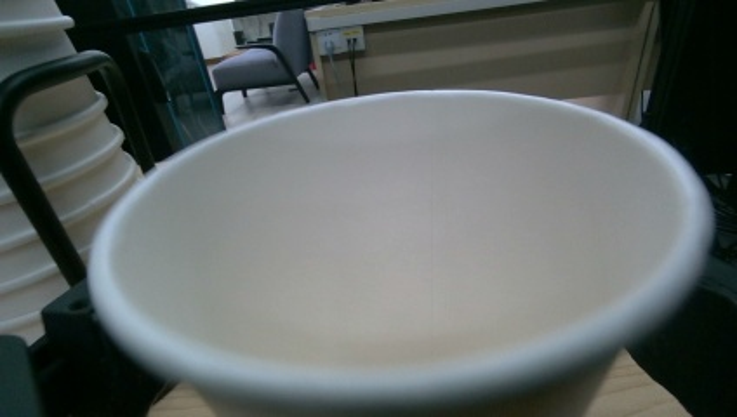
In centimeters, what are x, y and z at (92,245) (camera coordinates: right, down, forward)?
(-9.5, 1.3, 12.9)

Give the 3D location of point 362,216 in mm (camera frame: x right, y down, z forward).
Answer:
(-1, 2, 101)

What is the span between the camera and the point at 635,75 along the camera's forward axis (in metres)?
1.41

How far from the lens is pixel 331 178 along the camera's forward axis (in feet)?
0.32

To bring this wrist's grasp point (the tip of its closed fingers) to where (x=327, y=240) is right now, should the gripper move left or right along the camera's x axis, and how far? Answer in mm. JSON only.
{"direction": "left", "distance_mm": 19}

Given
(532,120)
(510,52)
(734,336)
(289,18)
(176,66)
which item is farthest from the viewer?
(289,18)

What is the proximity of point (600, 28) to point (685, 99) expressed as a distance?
47.6cm

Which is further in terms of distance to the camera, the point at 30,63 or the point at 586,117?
the point at 30,63

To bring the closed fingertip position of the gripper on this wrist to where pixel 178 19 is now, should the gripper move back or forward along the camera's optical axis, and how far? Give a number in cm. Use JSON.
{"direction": "forward", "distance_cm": 89.5}

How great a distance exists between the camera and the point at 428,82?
4.767 ft

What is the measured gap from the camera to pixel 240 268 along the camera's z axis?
8.7cm

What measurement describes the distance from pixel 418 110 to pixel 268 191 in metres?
0.04

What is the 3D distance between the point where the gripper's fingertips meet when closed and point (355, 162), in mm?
27

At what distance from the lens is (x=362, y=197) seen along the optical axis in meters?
0.10

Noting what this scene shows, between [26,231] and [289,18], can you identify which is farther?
[289,18]

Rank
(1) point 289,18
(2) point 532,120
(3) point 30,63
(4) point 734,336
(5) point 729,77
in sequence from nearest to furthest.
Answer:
1. (4) point 734,336
2. (2) point 532,120
3. (3) point 30,63
4. (5) point 729,77
5. (1) point 289,18

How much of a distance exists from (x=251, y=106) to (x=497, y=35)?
243.1 cm

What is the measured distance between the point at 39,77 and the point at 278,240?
0.279 ft

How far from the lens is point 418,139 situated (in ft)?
0.31

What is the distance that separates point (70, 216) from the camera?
12.2 centimetres

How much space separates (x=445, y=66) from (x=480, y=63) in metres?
0.13

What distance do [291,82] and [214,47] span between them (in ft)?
3.44

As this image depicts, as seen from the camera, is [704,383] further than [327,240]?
No

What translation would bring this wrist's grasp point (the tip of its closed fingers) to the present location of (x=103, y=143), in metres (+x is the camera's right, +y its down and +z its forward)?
(-0.104, -0.030, 0.023)

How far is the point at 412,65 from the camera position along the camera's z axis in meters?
1.42

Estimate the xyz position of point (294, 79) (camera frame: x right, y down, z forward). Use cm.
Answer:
(-59.4, -105.7, 308.7)

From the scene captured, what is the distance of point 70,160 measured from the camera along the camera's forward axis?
122 millimetres
